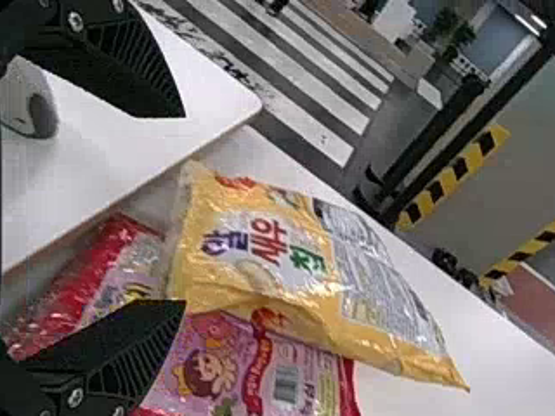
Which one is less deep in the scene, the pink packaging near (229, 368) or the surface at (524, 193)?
The pink packaging near (229, 368).

